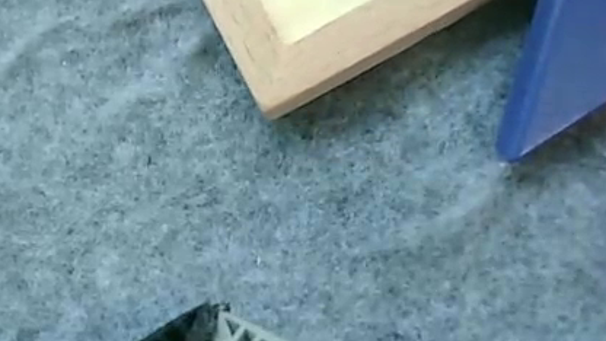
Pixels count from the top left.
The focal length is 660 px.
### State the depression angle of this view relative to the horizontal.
79 degrees

